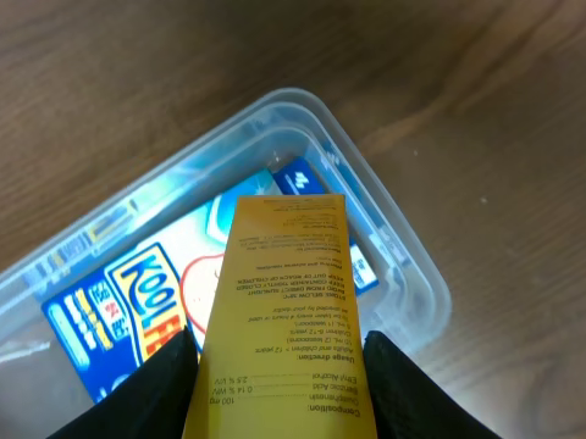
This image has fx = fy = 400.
Input: Does the camera see the surface at (x=369, y=89) at a greater distance than the surface at (x=309, y=299)?
Output: yep
Input: Between the surface at (x=369, y=89) and the surface at (x=309, y=299), what's the distance in centimetres? Roughly is fine.
Output: 22
Input: The surface at (x=451, y=254): how much farther than the surface at (x=161, y=412) in centimetres? Roughly is fine.
Output: 21
